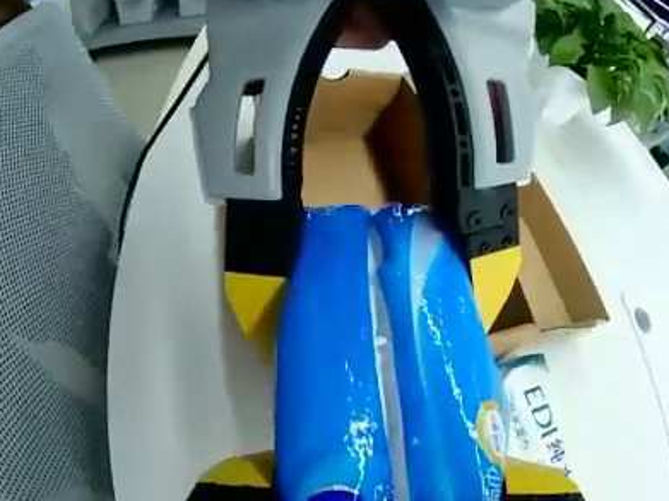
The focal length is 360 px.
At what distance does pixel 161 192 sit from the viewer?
31.5 centimetres

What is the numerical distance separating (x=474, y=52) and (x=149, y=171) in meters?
0.33

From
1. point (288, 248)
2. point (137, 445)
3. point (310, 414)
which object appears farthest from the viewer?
point (137, 445)

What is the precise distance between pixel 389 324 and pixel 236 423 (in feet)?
0.58

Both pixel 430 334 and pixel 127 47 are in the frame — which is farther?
pixel 127 47

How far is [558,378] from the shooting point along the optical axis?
27.8 cm

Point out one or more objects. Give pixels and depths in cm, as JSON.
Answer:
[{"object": "white table", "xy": [664, 344], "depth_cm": 33.6}, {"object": "blue soft pack", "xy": [387, 421], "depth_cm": 7.6}, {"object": "open cardboard box", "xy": [553, 260], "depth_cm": 32.3}]

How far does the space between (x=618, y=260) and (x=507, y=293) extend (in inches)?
17.83

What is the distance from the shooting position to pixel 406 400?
0.08 metres

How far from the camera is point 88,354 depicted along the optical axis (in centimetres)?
21.9

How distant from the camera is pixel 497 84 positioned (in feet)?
0.30

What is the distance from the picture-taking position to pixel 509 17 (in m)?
0.08

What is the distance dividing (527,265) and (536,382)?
0.15 meters

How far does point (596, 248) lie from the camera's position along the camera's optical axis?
404 millimetres

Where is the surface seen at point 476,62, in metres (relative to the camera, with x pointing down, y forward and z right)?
(-0.056, 0.089, 0.038)

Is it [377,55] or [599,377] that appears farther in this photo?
[377,55]

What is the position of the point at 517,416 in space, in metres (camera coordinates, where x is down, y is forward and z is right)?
(0.103, 0.186, 0.112)

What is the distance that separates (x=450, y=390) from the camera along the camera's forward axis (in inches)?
3.09
